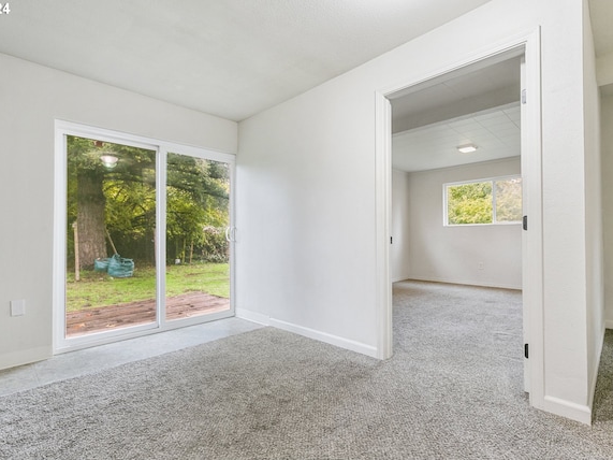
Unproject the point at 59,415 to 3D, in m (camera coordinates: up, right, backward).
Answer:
(-1.06, -1.41, -1.79)

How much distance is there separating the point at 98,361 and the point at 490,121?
4847 millimetres

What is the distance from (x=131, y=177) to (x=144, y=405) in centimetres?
235

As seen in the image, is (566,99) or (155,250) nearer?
(566,99)

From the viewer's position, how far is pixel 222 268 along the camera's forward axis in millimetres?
4049

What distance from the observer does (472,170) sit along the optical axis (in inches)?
255

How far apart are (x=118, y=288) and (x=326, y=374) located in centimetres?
237

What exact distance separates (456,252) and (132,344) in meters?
6.10

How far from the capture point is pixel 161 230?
3.49 meters

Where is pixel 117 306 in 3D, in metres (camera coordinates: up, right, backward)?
(-0.80, -1.96, -3.28)

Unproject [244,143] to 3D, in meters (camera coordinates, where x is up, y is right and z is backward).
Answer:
(1.10, -0.79, -4.02)

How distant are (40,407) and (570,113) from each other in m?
3.43

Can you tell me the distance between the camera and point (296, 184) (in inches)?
131

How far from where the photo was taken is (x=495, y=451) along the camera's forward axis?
1453 millimetres

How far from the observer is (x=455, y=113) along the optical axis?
3430 millimetres

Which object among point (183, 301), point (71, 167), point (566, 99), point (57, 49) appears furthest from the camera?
point (183, 301)

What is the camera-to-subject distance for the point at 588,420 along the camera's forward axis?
163 cm

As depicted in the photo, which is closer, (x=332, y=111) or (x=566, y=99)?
(x=566, y=99)

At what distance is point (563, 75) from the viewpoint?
1.71 metres

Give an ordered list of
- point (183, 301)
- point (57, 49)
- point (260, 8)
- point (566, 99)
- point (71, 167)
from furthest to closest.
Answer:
point (183, 301) > point (71, 167) > point (57, 49) > point (260, 8) > point (566, 99)

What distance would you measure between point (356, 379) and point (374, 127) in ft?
6.39

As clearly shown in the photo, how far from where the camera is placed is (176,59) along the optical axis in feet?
8.62
